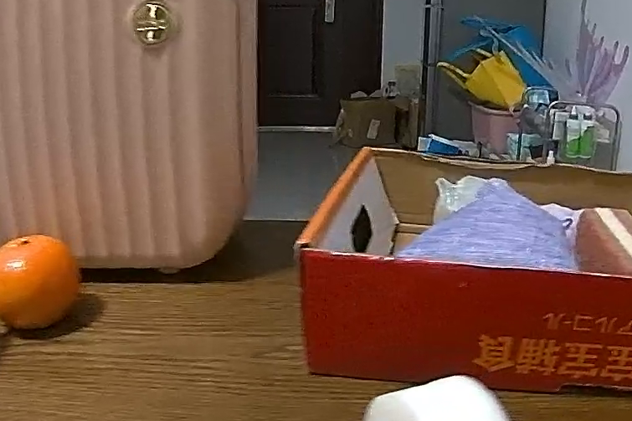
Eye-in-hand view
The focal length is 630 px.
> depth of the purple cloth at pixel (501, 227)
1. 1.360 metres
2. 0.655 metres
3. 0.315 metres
3
